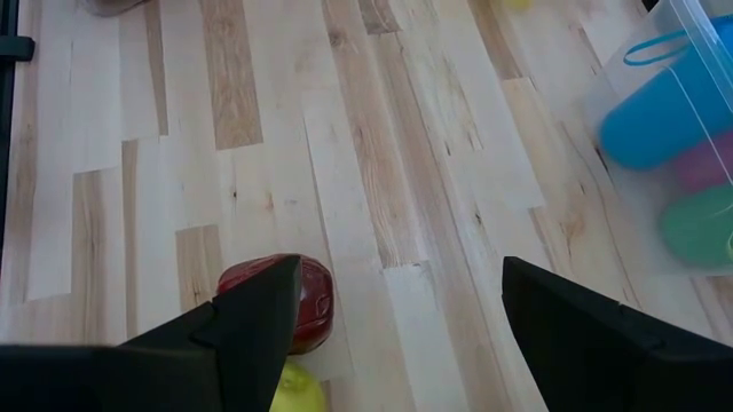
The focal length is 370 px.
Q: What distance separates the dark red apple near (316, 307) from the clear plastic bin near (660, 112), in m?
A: 0.333
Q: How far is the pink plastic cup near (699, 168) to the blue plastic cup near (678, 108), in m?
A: 0.054
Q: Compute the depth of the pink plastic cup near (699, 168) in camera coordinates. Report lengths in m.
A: 0.307
